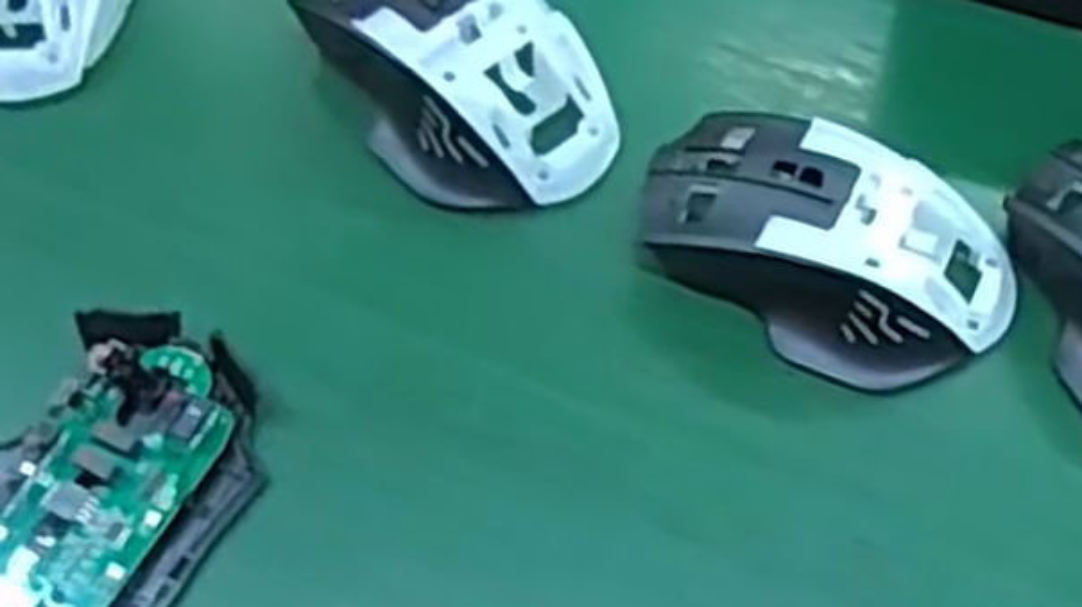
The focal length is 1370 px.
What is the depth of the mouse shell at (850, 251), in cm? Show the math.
Opposite edges: (678, 136), (984, 354)
Real span ~ 11.4 cm
Span in pixels = sqrt((984 - 678)**2 + (354 - 136)**2) = 376 px
Distance = focal length * real span / span in pixels = 1370 * 11.4 / 376 = 41.5 cm
